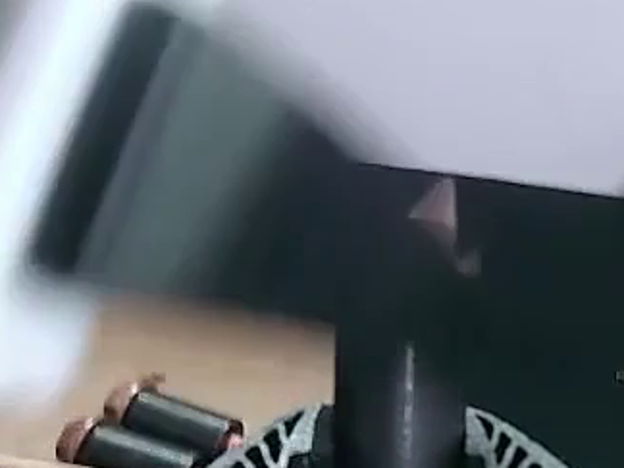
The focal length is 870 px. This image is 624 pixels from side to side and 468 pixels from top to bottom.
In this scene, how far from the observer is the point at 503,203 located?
1.587 ft

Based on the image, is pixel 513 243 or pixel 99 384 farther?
pixel 513 243

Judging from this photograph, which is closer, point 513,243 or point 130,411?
point 130,411

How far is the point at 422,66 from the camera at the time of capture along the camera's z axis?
1.567ft

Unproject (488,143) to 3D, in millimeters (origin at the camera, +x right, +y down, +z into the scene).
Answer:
(100, -52, 491)

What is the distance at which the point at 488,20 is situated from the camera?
458mm

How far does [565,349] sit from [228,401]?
0.473 ft

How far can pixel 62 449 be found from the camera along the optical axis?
11.68 inches

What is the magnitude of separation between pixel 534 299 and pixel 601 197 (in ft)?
0.391

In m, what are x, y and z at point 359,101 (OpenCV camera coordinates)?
(0.027, -0.074, 0.495)

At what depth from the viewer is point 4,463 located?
261 mm

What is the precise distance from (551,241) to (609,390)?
4.71 inches

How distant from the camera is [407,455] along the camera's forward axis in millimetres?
116

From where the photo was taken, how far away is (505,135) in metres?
0.487

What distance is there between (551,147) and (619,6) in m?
0.083

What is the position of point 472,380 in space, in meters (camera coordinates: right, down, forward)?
(0.065, 0.060, 0.349)

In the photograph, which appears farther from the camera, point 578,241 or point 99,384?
point 578,241

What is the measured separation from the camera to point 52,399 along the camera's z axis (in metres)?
0.341

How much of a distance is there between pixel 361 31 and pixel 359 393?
0.379m

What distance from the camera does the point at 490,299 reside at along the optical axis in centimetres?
40.1

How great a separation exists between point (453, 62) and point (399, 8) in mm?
40
